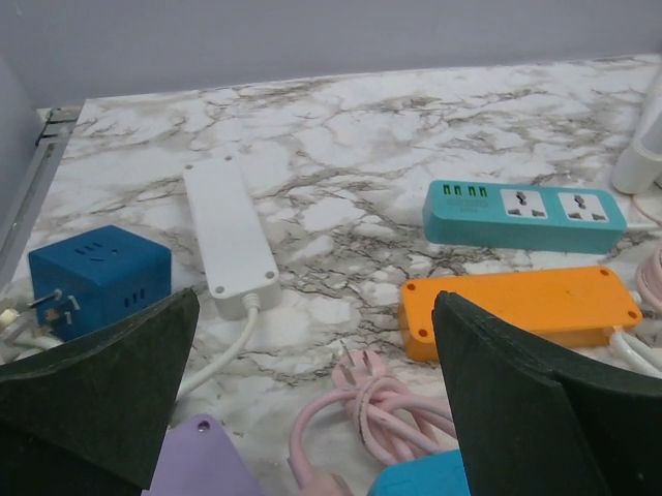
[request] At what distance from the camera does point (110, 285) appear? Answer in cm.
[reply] 23.6 cm
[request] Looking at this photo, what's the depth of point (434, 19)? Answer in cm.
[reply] 51.9 cm
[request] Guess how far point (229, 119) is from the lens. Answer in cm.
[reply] 47.4 cm
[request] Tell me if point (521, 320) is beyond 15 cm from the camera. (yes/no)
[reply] yes
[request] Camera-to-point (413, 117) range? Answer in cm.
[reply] 47.8 cm
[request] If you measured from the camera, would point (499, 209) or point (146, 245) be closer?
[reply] point (146, 245)
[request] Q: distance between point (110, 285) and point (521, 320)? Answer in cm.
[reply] 25.8 cm
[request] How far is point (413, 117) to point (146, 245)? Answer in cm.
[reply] 33.9 cm
